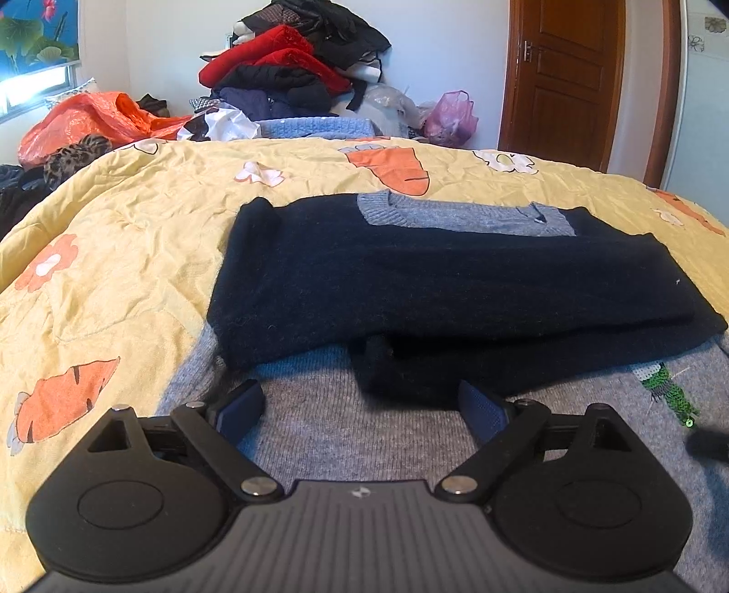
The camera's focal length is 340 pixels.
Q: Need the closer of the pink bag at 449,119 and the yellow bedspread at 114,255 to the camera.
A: yellow bedspread
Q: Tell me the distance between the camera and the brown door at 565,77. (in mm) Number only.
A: 1525
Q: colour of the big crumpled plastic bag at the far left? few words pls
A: bright orange
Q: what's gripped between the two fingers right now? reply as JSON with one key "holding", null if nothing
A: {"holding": null}
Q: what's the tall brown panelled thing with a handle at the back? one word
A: door
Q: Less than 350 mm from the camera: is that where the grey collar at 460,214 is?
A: Yep
